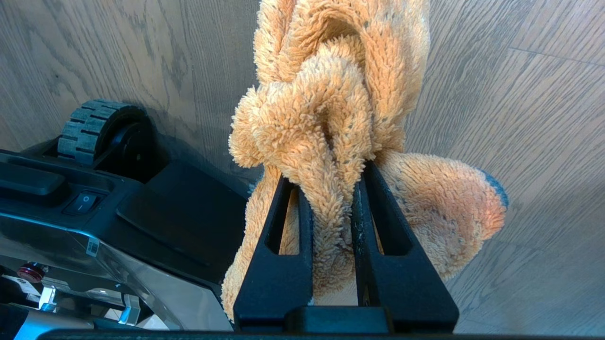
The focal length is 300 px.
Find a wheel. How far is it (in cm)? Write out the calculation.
Position in the image: (104, 116)
Opposite edges: (78, 108), (109, 143)
Span in pixels = sqrt((109 - 78)^2 + (143 - 108)^2) = 47 px
True span: about 5.9 cm
Depth = focal length * true span / span in pixels = 300 * 5.9 / 47 = 37.7 cm
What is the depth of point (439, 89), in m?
0.39
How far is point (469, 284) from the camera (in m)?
0.64
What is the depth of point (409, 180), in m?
0.11
